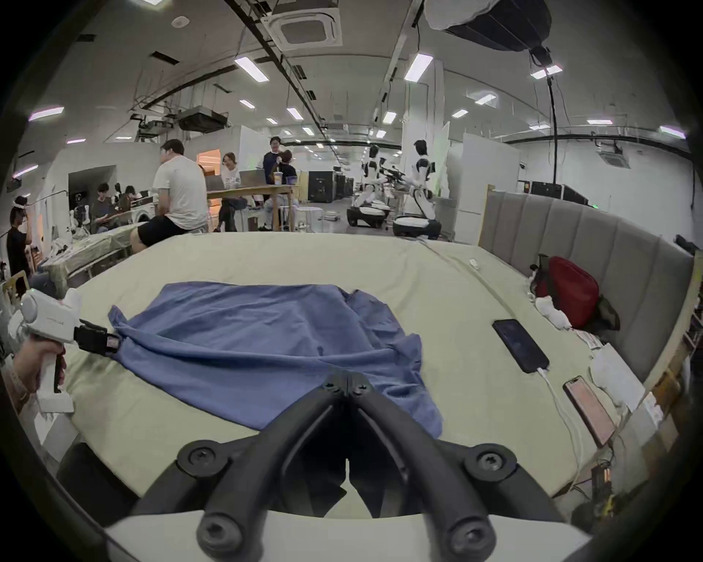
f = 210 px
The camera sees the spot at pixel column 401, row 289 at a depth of 53.8 cm.
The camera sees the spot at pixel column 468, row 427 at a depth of 19.9 cm.
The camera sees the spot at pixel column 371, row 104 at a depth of 564.5 cm.
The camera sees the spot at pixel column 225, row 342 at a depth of 30.9 cm.
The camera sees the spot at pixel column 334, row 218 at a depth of 419.3 cm.
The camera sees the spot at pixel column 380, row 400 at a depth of 8.1 cm.
